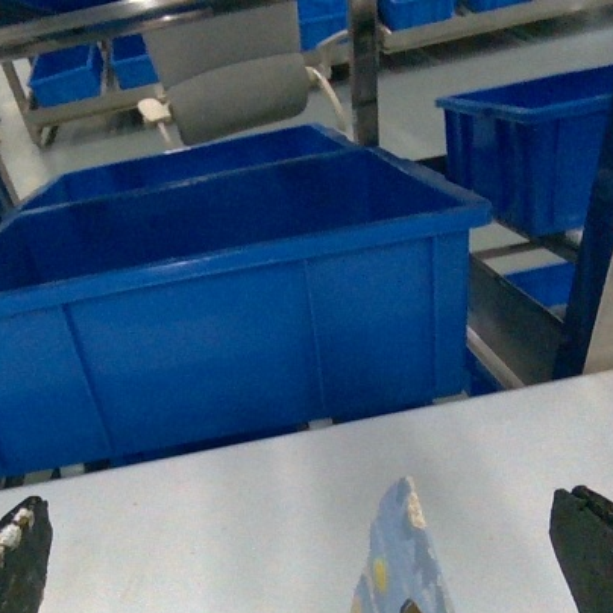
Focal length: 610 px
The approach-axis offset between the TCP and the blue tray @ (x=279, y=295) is 0.362m.
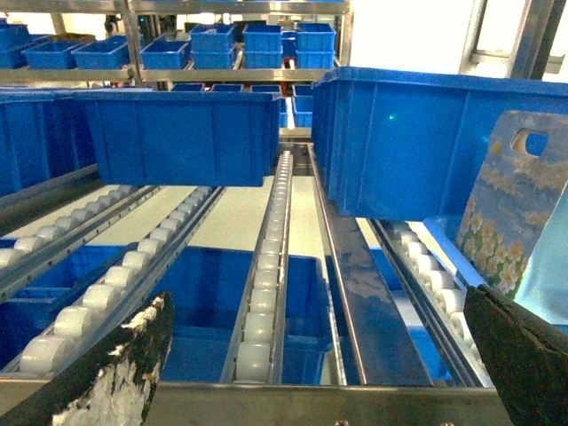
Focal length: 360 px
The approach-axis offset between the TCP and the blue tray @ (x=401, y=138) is 0.318m.
